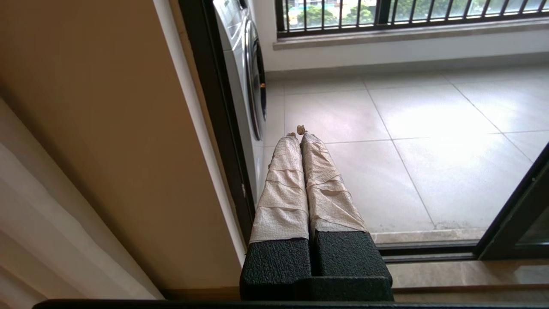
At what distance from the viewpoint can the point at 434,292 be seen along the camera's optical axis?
0.95 m

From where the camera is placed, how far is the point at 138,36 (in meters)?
0.40

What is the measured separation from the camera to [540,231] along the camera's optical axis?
938mm

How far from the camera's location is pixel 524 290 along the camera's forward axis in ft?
3.04

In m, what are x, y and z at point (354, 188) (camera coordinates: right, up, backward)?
(0.388, -0.133, -1.333)

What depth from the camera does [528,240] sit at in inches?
38.42

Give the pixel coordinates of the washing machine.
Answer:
[246, 73]

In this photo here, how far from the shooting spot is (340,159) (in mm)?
1486

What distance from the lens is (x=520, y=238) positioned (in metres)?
0.97

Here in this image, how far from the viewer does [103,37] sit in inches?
15.79

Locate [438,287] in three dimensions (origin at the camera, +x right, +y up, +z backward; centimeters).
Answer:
(57.1, -44.0, -95.0)
